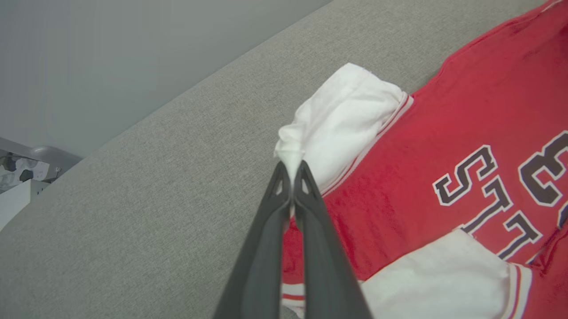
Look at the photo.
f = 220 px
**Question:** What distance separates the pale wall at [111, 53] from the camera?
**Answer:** 36.7 cm

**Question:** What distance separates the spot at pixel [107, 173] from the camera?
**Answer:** 24.5 cm

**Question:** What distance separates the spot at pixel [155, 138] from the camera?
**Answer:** 25.4 cm

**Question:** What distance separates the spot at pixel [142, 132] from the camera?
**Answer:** 26.4 cm

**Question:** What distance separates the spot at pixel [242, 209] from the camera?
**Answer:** 20.1 cm

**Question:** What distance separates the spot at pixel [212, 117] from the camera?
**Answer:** 25.2 cm

